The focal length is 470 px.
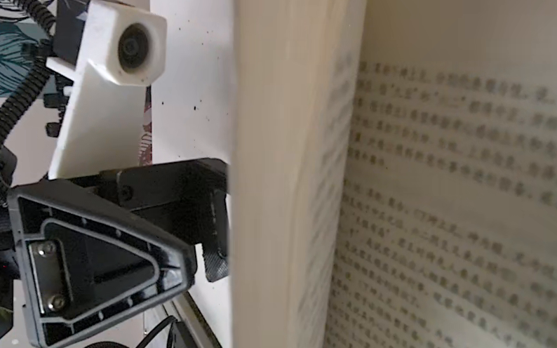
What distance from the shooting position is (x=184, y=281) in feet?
0.539

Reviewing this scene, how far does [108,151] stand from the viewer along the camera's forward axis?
241 mm

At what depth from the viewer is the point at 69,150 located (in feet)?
0.741

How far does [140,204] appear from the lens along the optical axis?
0.238 metres

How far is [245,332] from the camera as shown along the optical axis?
81mm

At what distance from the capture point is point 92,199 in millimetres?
185

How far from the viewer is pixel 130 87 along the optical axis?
0.237m

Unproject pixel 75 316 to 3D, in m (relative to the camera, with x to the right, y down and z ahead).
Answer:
(-0.082, 0.054, 0.183)

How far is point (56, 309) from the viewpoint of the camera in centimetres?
18.5

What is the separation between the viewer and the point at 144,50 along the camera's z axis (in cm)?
23.0
